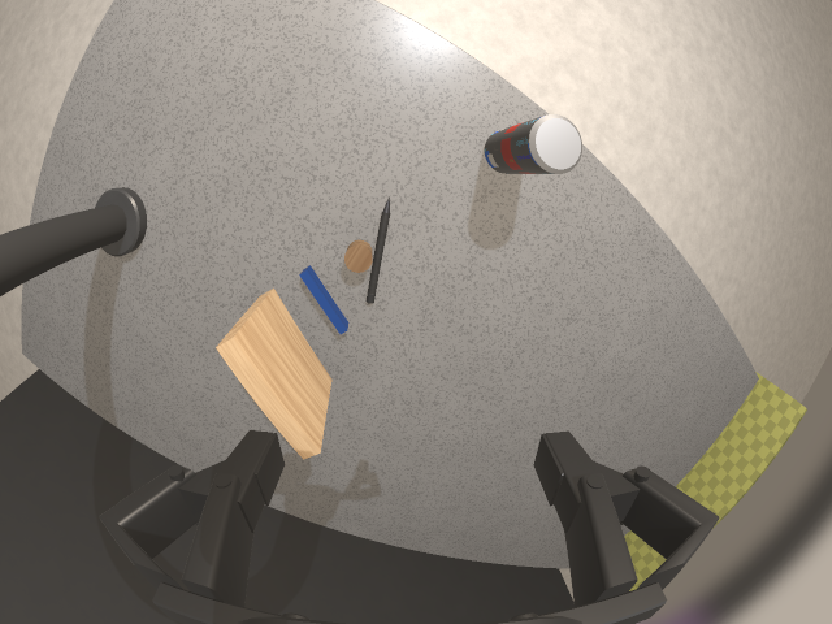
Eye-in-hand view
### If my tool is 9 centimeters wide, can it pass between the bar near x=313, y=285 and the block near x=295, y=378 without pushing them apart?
no

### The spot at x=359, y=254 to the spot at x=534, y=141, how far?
21 centimeters

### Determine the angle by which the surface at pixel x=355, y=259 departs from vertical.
90°

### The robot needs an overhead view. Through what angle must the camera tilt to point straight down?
22°

